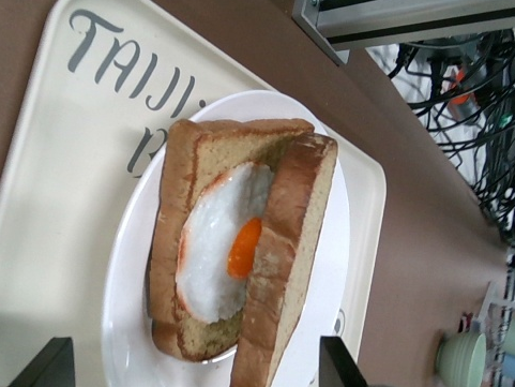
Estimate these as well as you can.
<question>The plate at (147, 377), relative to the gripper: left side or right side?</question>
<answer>left</answer>
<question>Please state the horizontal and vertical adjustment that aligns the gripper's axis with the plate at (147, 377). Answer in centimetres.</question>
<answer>left 3.0 cm / down 4.2 cm</answer>
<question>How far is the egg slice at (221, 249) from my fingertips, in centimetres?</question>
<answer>5.3 cm</answer>
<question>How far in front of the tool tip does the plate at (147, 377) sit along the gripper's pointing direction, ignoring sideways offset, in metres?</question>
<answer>0.049 m</answer>
